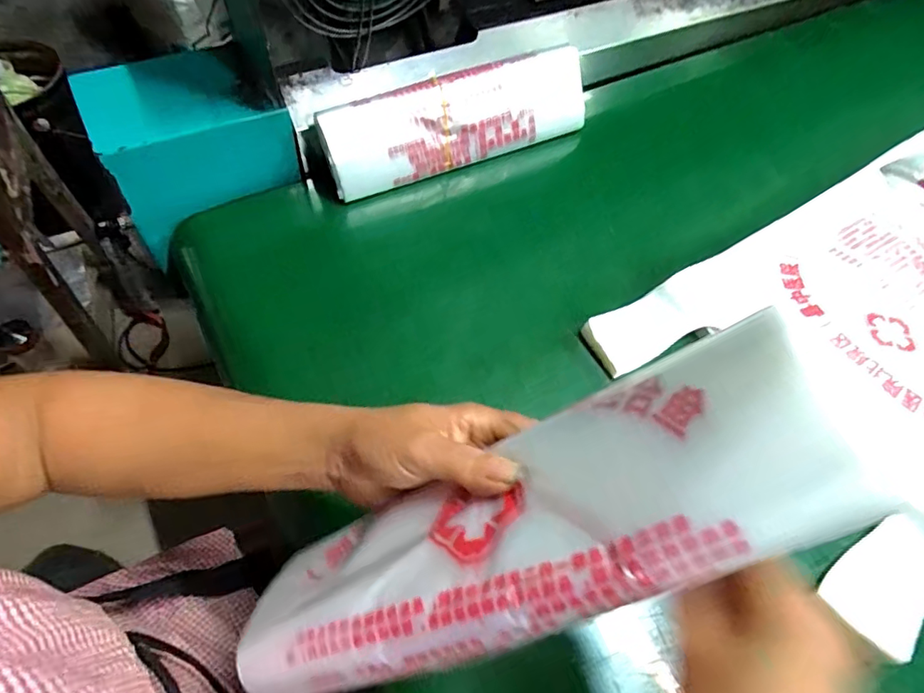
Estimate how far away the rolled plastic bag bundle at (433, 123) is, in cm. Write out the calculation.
Endpoints: (326, 160), (580, 83)
Real span ≈ 28.7 cm
Span in pixels = √((580 - 326)² + (160 - 83)²) = 265 px
Focal length ≈ 530 px
Depth = focal length × real span / span in pixels = 530 × 28.7 / 265 = 57.4 cm
